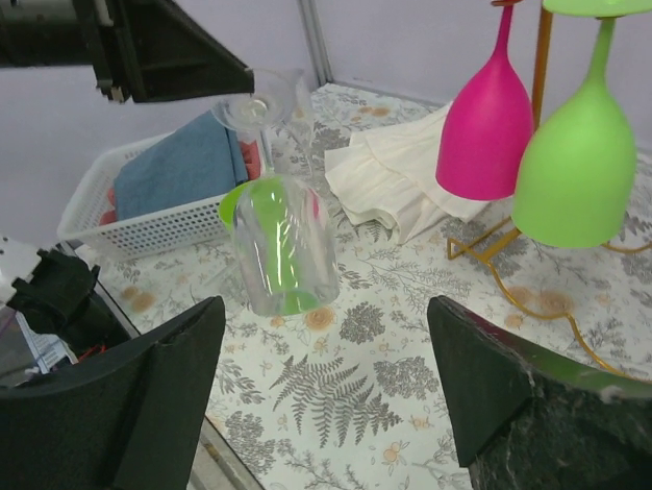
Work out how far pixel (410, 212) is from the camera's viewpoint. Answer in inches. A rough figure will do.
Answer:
Pixel (410, 212) sits about 23 in away.
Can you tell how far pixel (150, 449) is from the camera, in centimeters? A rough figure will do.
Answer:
9 cm, roughly.
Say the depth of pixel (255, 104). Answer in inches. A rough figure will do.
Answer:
The camera is 13 in from pixel (255, 104).
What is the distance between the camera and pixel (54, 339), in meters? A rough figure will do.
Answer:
The camera is 0.61 m from pixel (54, 339).
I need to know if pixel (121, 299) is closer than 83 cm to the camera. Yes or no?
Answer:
yes
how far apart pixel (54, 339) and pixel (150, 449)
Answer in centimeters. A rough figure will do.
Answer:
Best guess: 65 cm.
